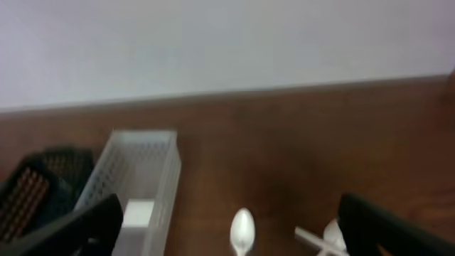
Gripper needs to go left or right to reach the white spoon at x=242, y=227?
Right.
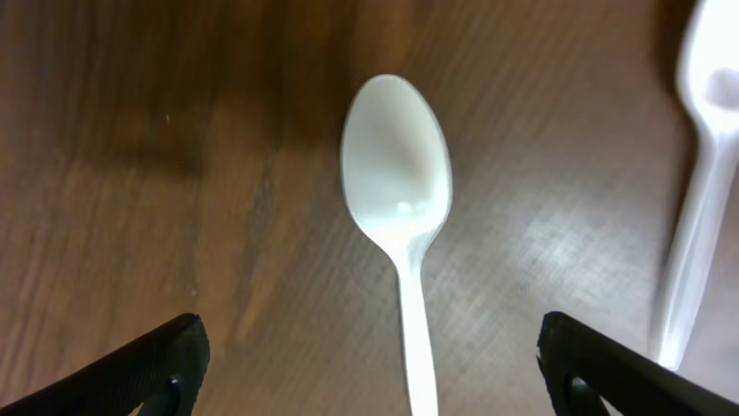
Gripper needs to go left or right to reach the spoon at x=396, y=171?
Right.
